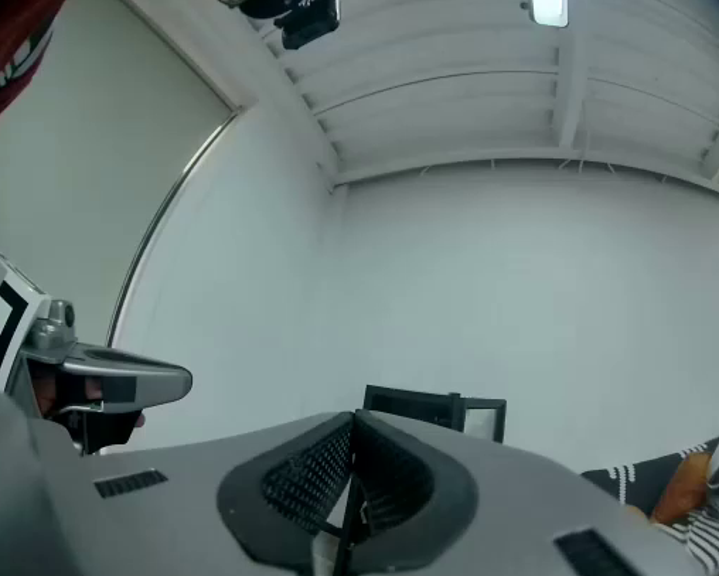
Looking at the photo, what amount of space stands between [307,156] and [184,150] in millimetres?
1138

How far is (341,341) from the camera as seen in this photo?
148.3cm

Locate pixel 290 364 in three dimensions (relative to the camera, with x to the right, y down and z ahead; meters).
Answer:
(-0.478, 0.532, 1.391)

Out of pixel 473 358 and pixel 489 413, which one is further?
pixel 473 358

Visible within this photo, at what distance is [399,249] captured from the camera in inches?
65.17

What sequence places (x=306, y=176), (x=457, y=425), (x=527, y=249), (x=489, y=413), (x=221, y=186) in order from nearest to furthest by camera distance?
(x=457, y=425) < (x=489, y=413) < (x=221, y=186) < (x=527, y=249) < (x=306, y=176)

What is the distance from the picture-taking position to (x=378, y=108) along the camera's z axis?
161.3cm

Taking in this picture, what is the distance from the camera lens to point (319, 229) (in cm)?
191.9

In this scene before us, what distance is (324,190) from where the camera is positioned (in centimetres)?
209.4

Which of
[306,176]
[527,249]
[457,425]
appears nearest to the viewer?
[457,425]

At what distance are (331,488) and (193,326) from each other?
1.129m

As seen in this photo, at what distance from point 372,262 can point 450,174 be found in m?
1.161

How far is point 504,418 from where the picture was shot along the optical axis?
0.847 m

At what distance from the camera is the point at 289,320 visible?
4.775ft

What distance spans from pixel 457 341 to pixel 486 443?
4.304 feet

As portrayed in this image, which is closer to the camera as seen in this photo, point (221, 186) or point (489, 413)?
point (489, 413)

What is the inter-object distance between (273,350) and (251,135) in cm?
156.3

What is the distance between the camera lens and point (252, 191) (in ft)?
4.238

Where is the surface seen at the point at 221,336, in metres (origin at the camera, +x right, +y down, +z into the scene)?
(-0.733, 0.250, 0.994)

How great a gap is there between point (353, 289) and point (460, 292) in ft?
2.549

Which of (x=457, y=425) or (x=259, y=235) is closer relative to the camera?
(x=457, y=425)

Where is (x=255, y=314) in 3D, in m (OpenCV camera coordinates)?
(-0.635, 0.160, 1.215)

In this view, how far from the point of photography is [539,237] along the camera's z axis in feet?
4.245
